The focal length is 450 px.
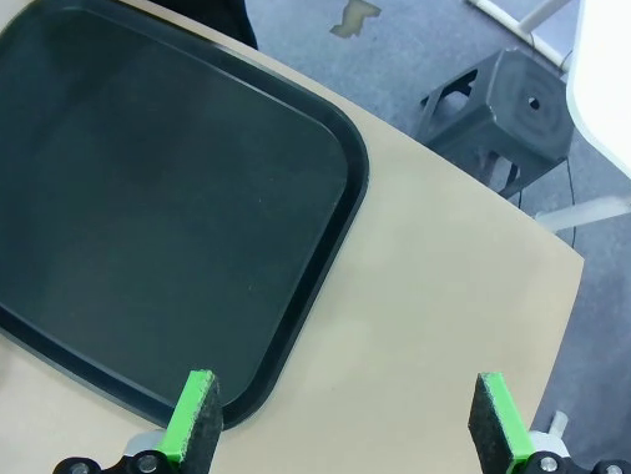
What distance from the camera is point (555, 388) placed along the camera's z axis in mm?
1300

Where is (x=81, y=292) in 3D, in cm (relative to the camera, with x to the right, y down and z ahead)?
(-16.7, 3.6, 29.0)

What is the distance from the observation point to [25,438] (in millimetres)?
264

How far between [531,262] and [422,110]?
3.608 ft

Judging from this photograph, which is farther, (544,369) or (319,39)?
(319,39)

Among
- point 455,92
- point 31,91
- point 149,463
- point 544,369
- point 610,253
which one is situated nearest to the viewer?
point 149,463

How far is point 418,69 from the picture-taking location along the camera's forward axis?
4.611ft

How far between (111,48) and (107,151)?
0.09 m

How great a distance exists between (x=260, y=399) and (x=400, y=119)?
1.21 metres

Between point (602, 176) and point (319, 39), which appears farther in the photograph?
point (602, 176)

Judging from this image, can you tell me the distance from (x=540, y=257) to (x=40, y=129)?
1.444ft

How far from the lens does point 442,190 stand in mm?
366

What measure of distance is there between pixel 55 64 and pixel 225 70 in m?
0.14

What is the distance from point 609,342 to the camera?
1383mm

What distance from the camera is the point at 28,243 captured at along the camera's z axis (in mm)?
286

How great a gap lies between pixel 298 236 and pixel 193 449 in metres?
0.24

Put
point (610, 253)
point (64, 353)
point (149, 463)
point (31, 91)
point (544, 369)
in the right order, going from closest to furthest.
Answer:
point (149, 463) < point (64, 353) < point (31, 91) < point (544, 369) < point (610, 253)

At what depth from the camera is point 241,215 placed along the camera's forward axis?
0.32m

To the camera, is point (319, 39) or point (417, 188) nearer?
point (417, 188)

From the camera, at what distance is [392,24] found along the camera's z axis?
55.81 inches

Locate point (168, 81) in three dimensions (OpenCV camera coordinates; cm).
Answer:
(-11.5, -12.2, 32.8)

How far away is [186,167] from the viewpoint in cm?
32.1

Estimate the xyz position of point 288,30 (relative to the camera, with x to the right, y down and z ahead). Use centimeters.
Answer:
(-9.2, -65.5, 133.2)
